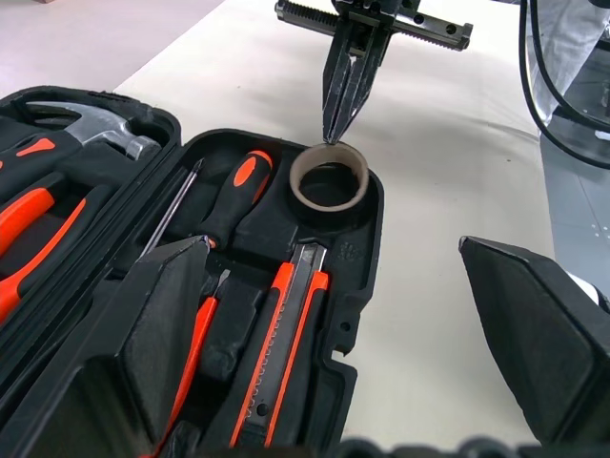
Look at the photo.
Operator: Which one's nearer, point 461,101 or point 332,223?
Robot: Point 332,223, by the look of it.
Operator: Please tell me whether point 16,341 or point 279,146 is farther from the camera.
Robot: Point 279,146.
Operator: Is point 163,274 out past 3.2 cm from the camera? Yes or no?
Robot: Yes
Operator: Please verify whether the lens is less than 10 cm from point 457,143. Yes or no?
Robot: No
